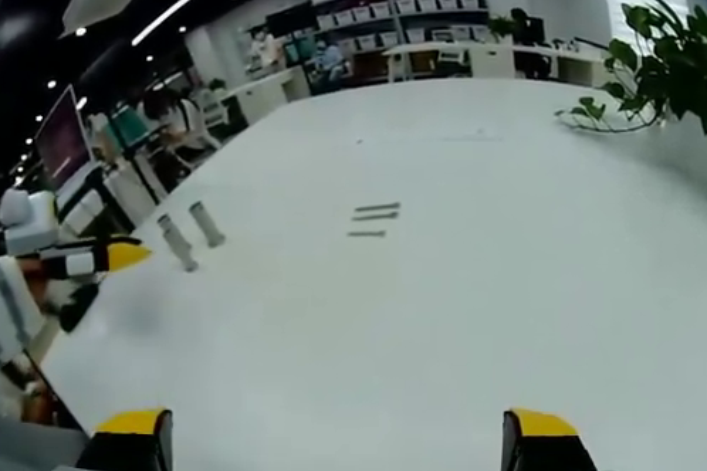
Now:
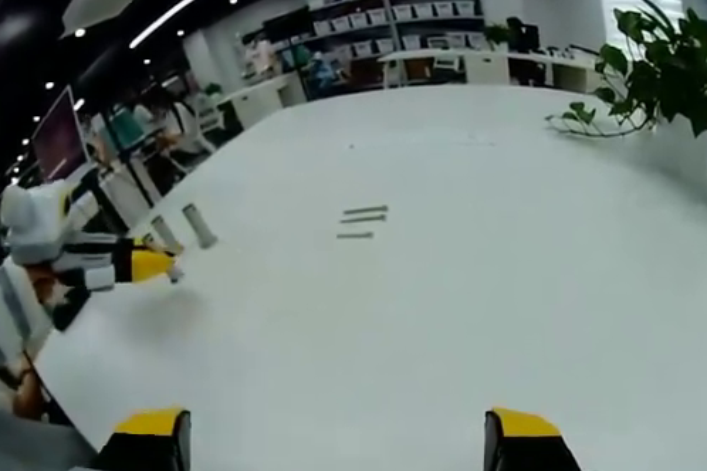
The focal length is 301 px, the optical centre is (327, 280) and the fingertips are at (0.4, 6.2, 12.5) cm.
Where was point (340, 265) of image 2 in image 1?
[350, 263]
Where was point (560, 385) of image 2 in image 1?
[570, 383]
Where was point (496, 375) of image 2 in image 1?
[505, 373]
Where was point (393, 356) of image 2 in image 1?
[407, 358]
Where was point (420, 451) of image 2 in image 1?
[433, 453]
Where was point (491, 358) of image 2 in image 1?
[503, 357]
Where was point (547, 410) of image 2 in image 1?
[561, 410]
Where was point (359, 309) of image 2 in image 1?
[372, 310]
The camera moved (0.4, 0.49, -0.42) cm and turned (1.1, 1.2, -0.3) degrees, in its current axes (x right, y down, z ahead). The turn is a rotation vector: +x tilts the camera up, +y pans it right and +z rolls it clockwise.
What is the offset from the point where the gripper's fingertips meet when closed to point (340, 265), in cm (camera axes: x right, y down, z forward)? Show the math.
Match in image 1: (350, 263)
Lens distortion: small
With the camera's turn undone = (350, 263) rotated by (-1.1, -1.2, 0.3) degrees = (344, 269)
Disparity in x = 344 - 340 = 4 px, too small to triangulate
Depth ≈ 29.4 cm
Right of the camera ≈ 1.2 cm
Down from the camera ≈ -1.6 cm
From the fingertips = (right, down, depth) - fingertips = (1.2, -1.6, 29.4) - (0.4, 6.2, 12.5) = (0.8, -7.8, 16.9) cm
Between the fingers? no
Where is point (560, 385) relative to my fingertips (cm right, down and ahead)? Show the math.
Match in image 1: (570, 383)
Lens distortion: too large to triangulate
Depth ≈ 14.9 cm
Right of the camera ≈ 15.7 cm
Down from the camera ≈ 7.0 cm
From the fingertips = (right, down, depth) - fingertips = (15.7, 7.0, 14.9) - (0.4, 6.2, 12.5) = (15.3, 0.8, 2.4) cm
Between the fingers? no
